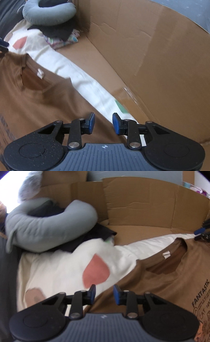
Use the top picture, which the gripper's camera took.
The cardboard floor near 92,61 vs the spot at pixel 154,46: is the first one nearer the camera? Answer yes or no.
No
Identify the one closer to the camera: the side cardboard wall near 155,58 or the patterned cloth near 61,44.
The side cardboard wall
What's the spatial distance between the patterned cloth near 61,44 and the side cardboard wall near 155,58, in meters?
Approx. 0.332 meters
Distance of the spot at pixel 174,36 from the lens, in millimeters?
Approx. 105 millimeters
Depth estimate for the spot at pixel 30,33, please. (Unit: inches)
Approx. 10.6 inches
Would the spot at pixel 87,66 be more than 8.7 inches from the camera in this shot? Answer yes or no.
Yes
